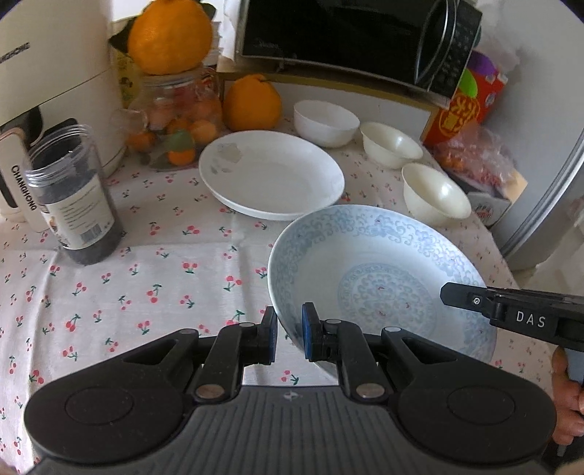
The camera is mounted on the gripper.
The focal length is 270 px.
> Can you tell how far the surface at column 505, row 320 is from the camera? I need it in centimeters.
The surface at column 505, row 320 sits about 11.6 centimeters away.
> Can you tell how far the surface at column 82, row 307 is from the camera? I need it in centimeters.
The surface at column 82, row 307 sits about 18.8 centimeters away.
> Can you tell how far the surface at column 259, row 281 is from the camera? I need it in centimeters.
The surface at column 259, row 281 sits about 24.0 centimeters away.
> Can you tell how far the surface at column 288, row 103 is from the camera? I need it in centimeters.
The surface at column 288, row 103 sits about 46.4 centimeters away.
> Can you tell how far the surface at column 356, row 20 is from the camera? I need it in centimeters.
The surface at column 356, row 20 sits about 31.7 centimeters away.
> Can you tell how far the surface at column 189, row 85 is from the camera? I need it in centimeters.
The surface at column 189, row 85 sits about 26.4 centimeters away.
